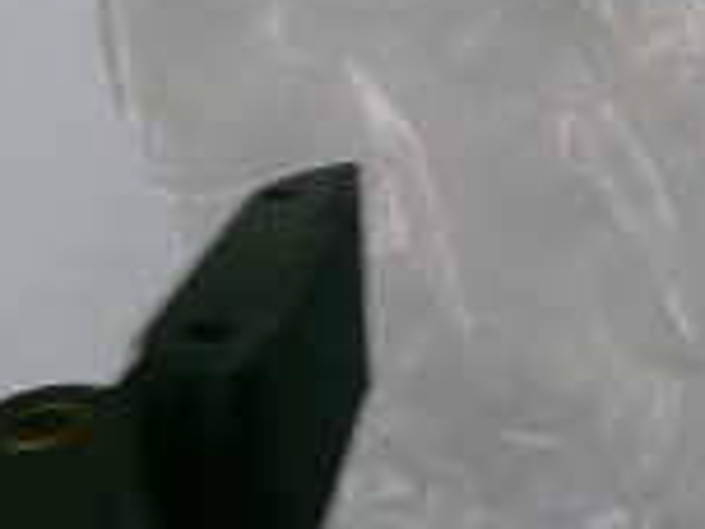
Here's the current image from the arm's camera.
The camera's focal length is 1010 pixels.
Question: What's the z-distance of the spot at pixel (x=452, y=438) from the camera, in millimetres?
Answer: 238mm

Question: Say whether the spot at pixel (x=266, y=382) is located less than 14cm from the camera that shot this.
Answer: yes

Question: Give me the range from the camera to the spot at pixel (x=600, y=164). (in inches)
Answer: 9.3in

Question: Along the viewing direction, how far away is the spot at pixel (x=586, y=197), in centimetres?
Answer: 23.5cm

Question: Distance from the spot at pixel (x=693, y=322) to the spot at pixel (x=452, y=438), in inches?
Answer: 2.5in

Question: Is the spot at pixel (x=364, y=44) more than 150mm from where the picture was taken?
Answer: yes

